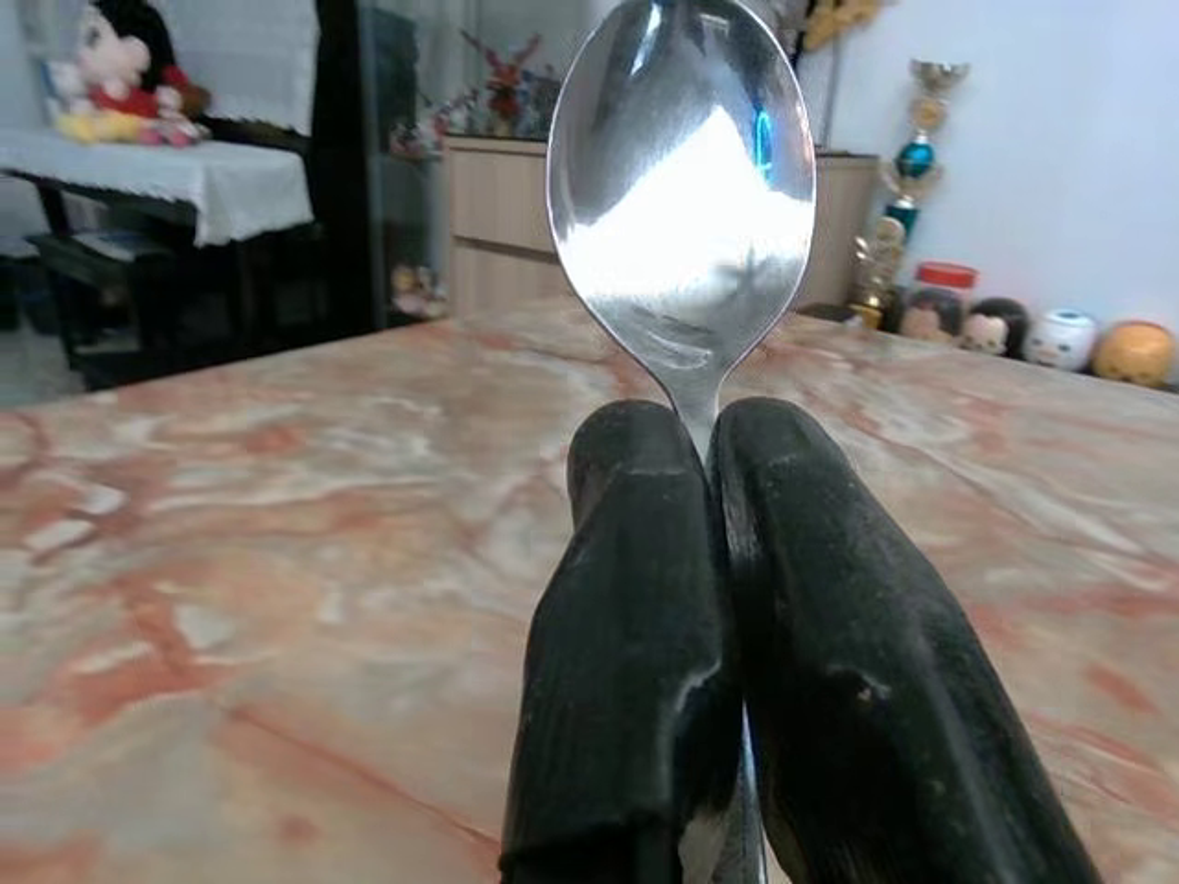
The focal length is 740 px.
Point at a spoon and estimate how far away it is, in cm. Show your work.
Location: (682, 151)
Opposite edges: (553, 231), (811, 231)
Apparent size = 811 - 553 = 258 px
Real size ≈ 3.9 cm
Depth = focal length × real size / apparent size = 740 × 3.9 / 258 = 11.2 cm
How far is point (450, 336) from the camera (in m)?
0.71
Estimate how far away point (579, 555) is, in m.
0.07
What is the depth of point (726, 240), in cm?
11.1
